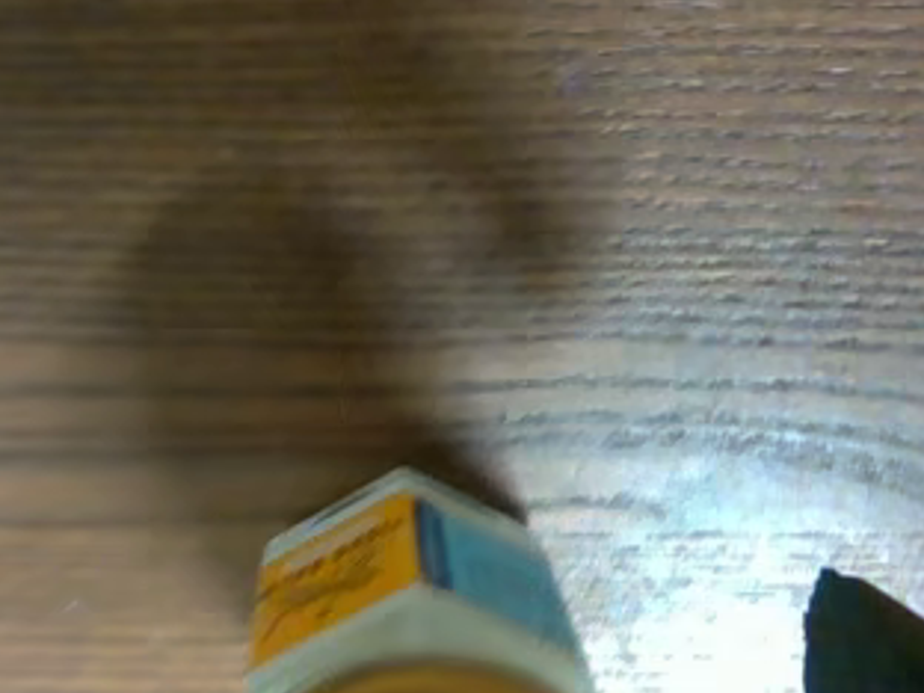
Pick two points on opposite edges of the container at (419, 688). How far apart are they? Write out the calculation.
True size ≈ 3.7 cm
Opposite edges: (253, 647), (578, 647)
Apparent size = 578 − 253 = 325 px
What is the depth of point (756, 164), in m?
0.125
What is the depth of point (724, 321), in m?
0.131
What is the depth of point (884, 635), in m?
0.081
